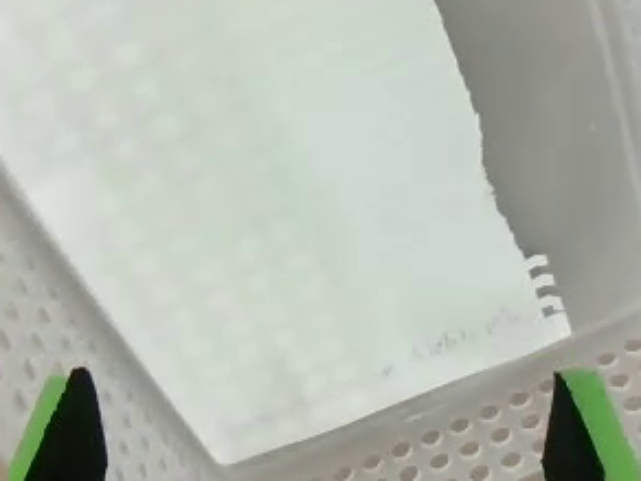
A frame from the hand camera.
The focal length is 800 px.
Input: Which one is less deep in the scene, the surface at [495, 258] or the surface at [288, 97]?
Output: the surface at [288, 97]
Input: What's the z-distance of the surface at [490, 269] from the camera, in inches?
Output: roughly 11 inches
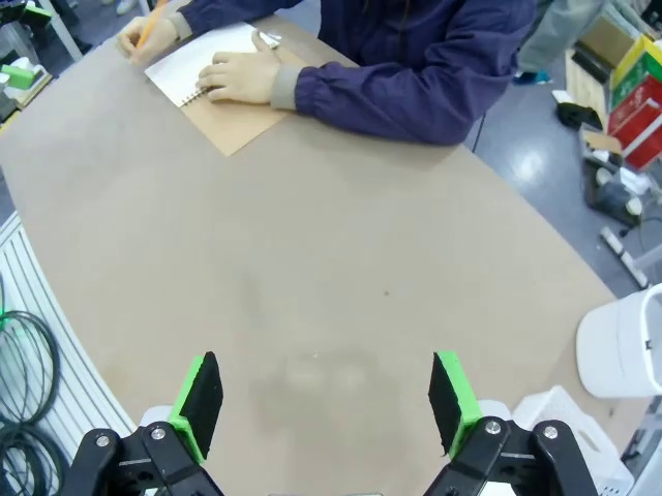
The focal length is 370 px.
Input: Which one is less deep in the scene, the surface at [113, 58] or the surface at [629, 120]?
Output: the surface at [113, 58]
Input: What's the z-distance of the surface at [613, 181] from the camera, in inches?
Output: roughly 55 inches
